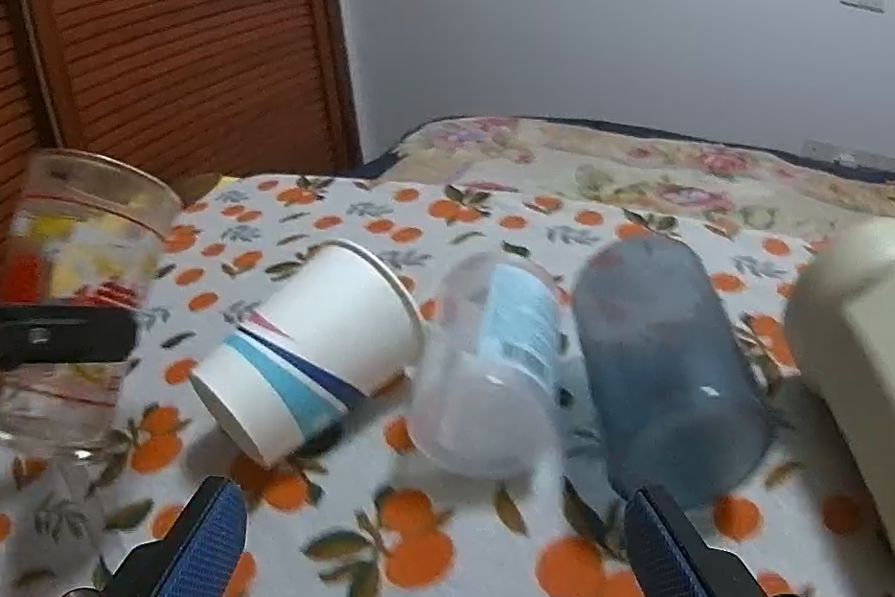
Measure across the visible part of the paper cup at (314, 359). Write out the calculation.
Actual span ≈ 5.7 cm
Endpoints: (267, 300), (353, 408)
Span in pixels = sqrt((353 - 267)^2 + (408 - 300)^2) = 138 px
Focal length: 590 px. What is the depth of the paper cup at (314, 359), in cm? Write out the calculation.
Depth = focal length * actual span / span in pixels = 590 * 5.7 / 138 = 24.4 cm
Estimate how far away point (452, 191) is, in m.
0.450
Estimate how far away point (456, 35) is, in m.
2.108
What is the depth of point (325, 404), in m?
0.231
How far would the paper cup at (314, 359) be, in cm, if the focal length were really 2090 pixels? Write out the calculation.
Depth = focal length * actual span / span in pixels = 2090 * 5.7 / 138 = 86.3 cm
